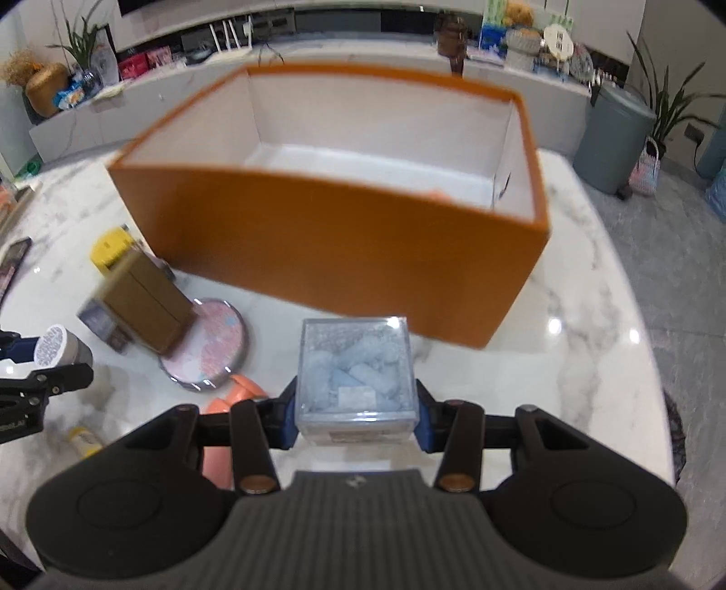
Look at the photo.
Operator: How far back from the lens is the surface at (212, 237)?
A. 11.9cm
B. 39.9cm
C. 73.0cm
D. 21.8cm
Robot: D
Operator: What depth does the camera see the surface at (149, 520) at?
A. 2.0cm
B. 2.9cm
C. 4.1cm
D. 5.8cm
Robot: C
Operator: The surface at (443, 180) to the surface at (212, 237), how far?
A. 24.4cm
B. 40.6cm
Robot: A
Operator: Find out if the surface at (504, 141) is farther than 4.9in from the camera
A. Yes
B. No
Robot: A
